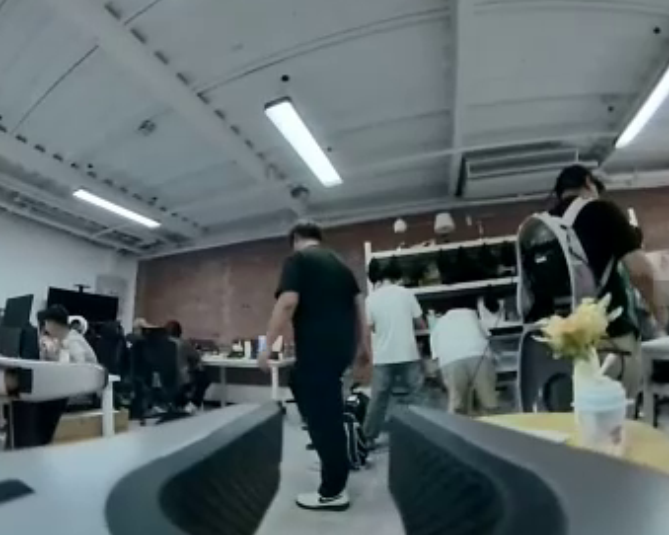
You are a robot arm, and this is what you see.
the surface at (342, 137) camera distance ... 279.1cm.
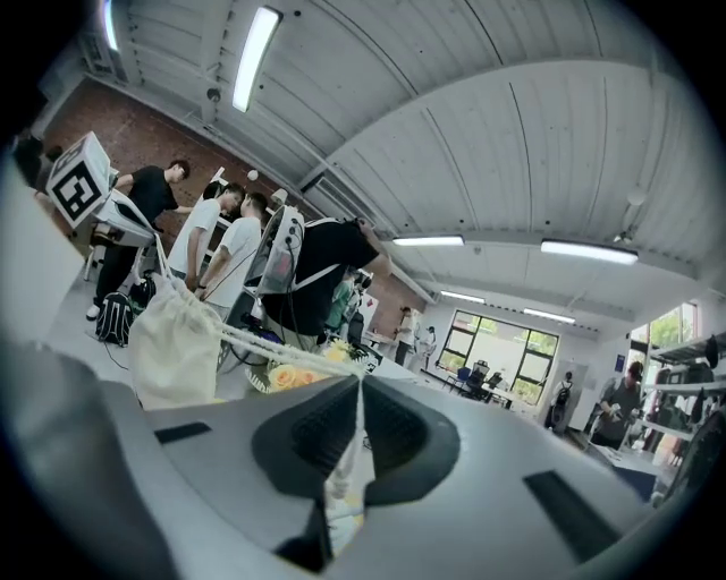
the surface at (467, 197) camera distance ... 179.7cm.
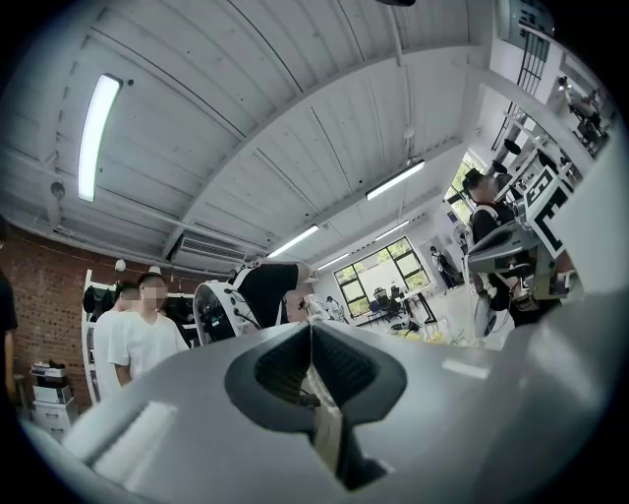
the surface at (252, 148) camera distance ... 123.6cm.
